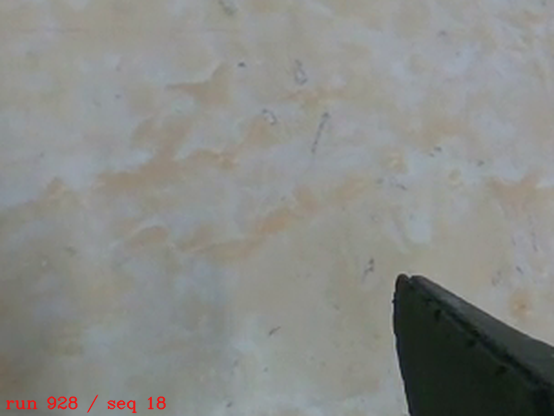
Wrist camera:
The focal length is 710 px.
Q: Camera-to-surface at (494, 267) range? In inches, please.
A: 12 inches
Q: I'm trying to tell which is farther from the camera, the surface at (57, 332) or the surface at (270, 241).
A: the surface at (270, 241)
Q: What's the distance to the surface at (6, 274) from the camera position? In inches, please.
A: 9 inches
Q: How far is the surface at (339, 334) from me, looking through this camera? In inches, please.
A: 10 inches
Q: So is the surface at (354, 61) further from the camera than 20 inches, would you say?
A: no
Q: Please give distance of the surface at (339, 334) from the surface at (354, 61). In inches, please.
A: 4 inches
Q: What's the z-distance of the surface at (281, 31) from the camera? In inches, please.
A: 11 inches
